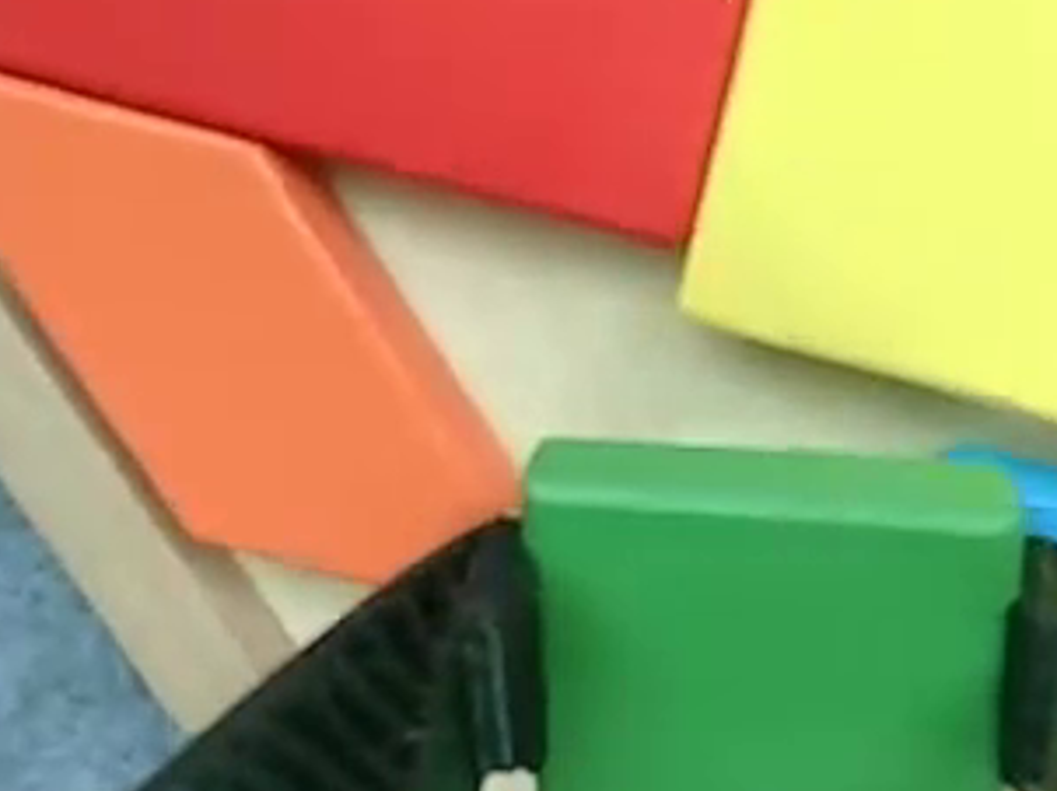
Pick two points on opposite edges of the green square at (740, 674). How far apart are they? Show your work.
Real size: about 3.4 cm
Edges: (546, 662), (1000, 690)
Size in the image = sqrt((1000 - 546)^2 + (690 - 662)^2) = 455 px
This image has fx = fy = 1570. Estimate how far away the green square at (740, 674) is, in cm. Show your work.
Depth = focal length * real size / size in the image = 1570 * 3.4 / 455 = 11.7 cm
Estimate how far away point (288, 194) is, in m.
0.128
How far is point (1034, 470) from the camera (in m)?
0.129
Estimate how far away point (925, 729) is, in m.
0.118
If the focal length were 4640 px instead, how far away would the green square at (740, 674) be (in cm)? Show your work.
Depth = focal length * real size / size in the image = 4640 * 3.4 / 455 = 34.7 cm
